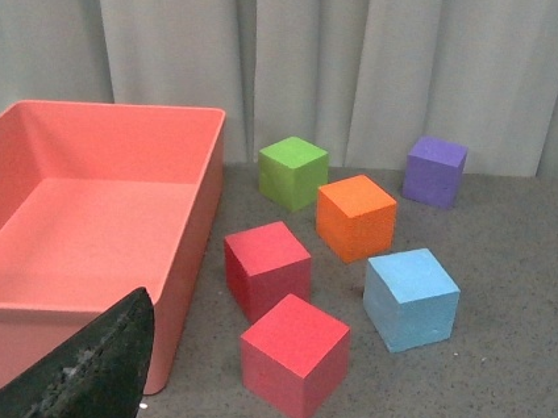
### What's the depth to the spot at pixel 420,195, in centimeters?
64.0 cm

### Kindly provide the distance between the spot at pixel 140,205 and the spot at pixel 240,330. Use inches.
9.3 in

